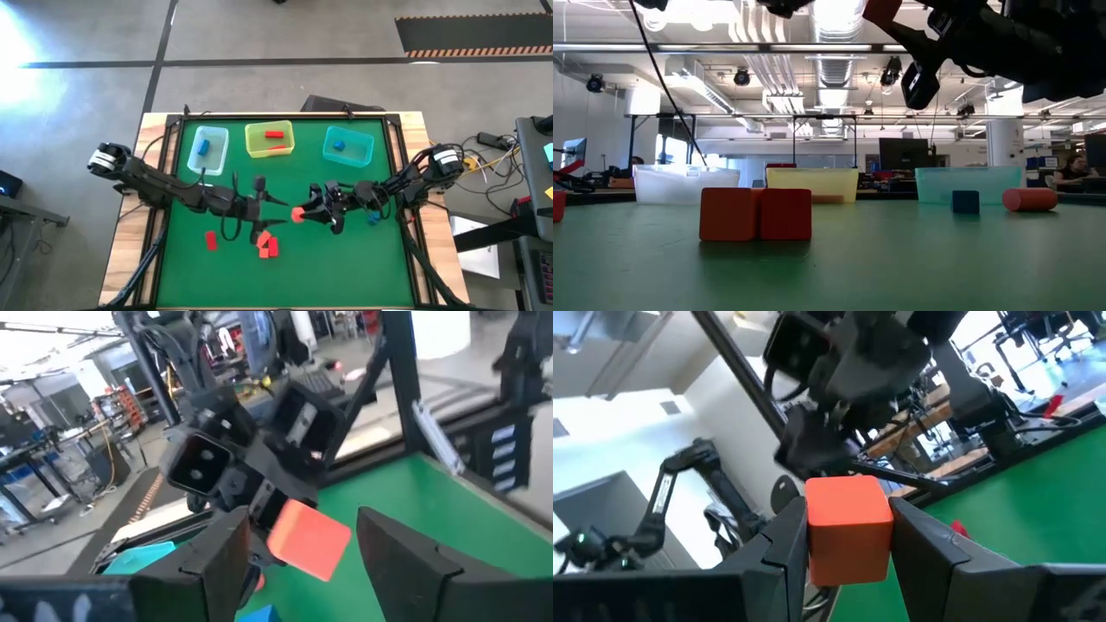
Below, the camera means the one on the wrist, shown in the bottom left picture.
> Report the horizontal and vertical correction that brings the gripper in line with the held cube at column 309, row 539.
0.4 cm right, 2.4 cm down
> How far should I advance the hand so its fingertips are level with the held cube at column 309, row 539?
2.0 cm
